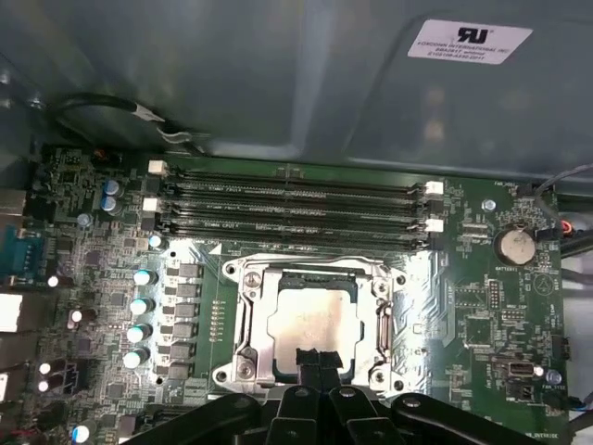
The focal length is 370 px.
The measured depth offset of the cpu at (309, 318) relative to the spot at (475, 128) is 3.1 centimetres.
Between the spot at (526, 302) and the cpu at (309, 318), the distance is 12.8 centimetres.
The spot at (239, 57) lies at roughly 12.6 centimetres from the camera.
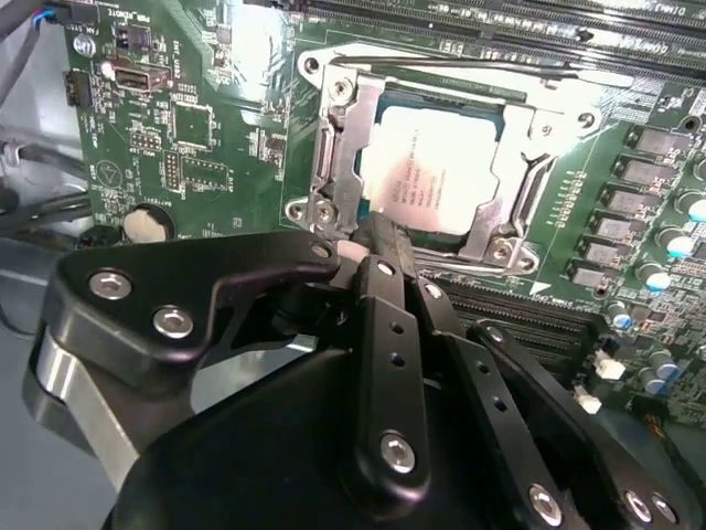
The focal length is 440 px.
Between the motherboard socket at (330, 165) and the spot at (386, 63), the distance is 4.0 centimetres.
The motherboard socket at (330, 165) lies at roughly 16.4 centimetres from the camera.
